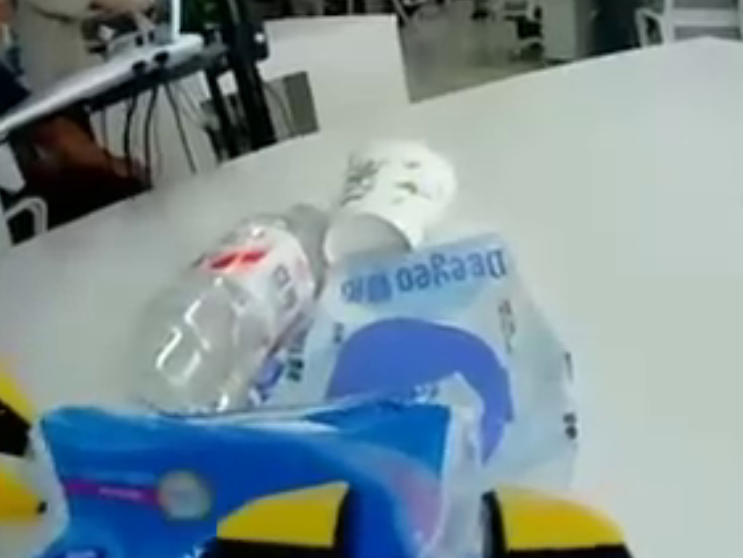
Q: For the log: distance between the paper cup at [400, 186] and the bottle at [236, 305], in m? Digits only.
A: 0.118
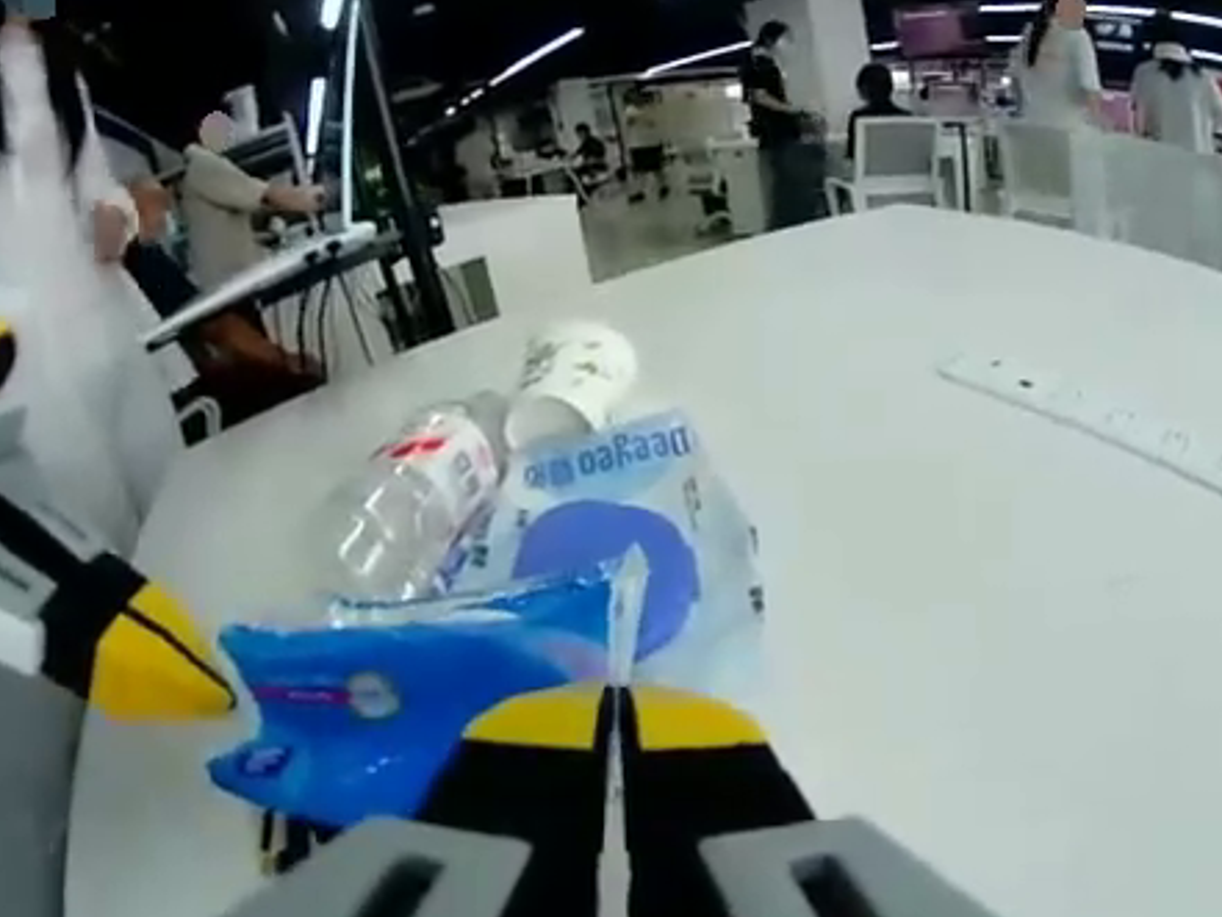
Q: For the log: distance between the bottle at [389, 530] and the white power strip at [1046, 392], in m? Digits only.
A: 0.391
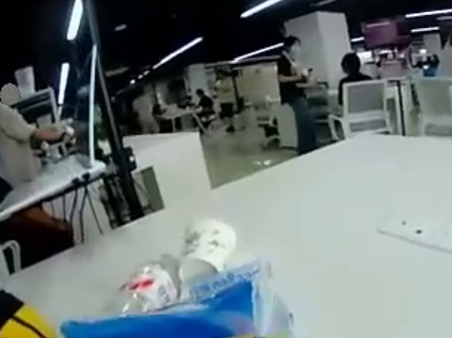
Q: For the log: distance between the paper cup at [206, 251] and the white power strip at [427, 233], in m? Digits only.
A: 0.307
